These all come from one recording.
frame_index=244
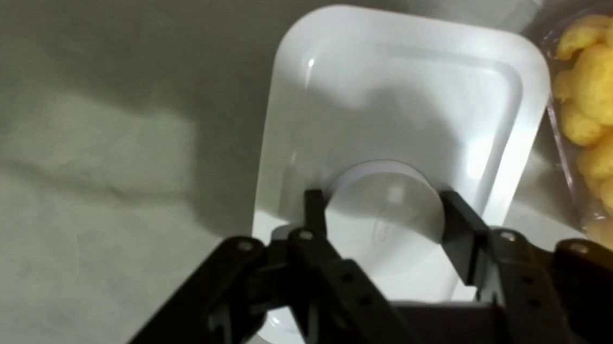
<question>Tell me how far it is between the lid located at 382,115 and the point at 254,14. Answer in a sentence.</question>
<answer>The 3D distance between the lid located at 382,115 and the point at 254,14 comes to 95mm.</answer>
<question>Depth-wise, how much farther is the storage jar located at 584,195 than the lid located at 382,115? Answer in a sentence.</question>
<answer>The camera's distance to the storage jar located at 584,195 is greater than its distance to the lid located at 382,115 by 76mm.</answer>
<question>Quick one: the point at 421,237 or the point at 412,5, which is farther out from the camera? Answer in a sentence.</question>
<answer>Of the point at 412,5 and the point at 421,237, the one with the larger depth is the point at 412,5.</answer>
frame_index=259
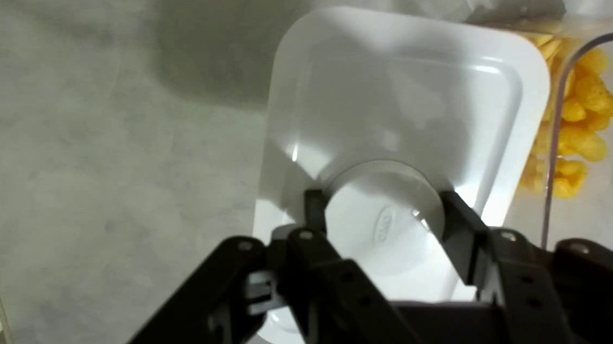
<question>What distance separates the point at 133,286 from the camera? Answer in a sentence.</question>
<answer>The estimated depth of the point at 133,286 from the camera is 441mm.</answer>
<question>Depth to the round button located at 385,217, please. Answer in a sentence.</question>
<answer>Seen from the camera, the round button located at 385,217 lies at a depth of 161mm.</answer>
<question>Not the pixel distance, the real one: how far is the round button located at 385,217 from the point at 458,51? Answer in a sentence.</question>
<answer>The distance of the round button located at 385,217 from the point at 458,51 is about 69mm.</answer>
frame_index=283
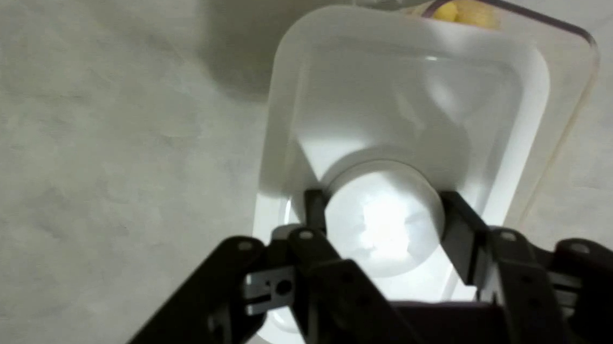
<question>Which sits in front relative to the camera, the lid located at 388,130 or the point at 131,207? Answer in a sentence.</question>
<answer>Of the lid located at 388,130 and the point at 131,207, the shallower in depth is the lid located at 388,130.</answer>
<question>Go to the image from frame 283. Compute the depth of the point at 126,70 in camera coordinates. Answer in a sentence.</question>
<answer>From where the picture was taken, the point at 126,70 is about 335mm away.</answer>
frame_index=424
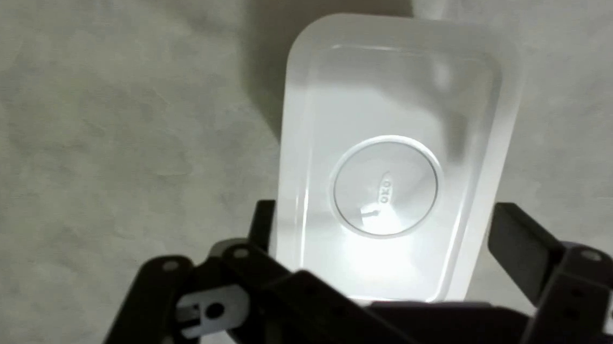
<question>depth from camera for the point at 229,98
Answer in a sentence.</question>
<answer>Looking through the camera, the point at 229,98 is about 343mm away.</answer>
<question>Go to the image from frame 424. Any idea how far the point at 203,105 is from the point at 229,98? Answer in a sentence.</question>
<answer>The actual distance between the point at 203,105 and the point at 229,98 is close to 24mm.</answer>
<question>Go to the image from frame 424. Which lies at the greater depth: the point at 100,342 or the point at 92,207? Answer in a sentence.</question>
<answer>Of the pair the point at 100,342 and the point at 92,207, the one farther out is the point at 100,342.</answer>
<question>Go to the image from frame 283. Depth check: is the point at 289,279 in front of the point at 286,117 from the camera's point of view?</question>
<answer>Yes</answer>
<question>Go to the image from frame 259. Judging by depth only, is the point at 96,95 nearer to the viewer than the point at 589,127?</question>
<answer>No</answer>
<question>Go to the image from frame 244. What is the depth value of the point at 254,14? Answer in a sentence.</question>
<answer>The point at 254,14 sits 200mm from the camera.</answer>
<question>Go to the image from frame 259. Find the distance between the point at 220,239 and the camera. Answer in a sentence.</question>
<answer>Relative to the camera, the point at 220,239 sits at a depth of 413mm.</answer>
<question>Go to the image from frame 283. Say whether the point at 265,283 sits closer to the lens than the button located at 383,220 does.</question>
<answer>Yes</answer>
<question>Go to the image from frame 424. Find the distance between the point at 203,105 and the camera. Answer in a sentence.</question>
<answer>The z-distance from the camera to the point at 203,105 is 346mm.</answer>
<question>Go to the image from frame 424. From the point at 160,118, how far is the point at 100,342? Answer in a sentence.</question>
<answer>Measured point to point, the point at 160,118 and the point at 100,342 are 277mm apart.</answer>
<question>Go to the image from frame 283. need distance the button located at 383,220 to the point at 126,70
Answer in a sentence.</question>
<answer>The point at 126,70 lies at a distance from the button located at 383,220 of about 274mm.</answer>
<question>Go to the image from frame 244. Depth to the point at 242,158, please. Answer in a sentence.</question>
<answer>The image puts the point at 242,158 at a depth of 234mm.</answer>
